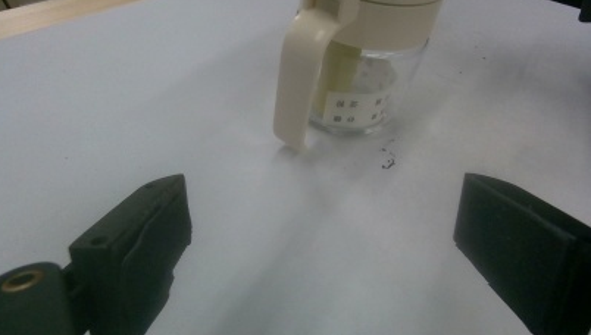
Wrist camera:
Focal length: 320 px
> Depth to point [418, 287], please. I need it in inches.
6.4 inches.
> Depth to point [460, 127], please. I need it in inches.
9.9 inches.
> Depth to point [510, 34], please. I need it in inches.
14.5 inches.
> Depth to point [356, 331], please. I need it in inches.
5.8 inches.
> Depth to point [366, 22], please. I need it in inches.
6.3 inches.
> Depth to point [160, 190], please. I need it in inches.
3.2 inches.
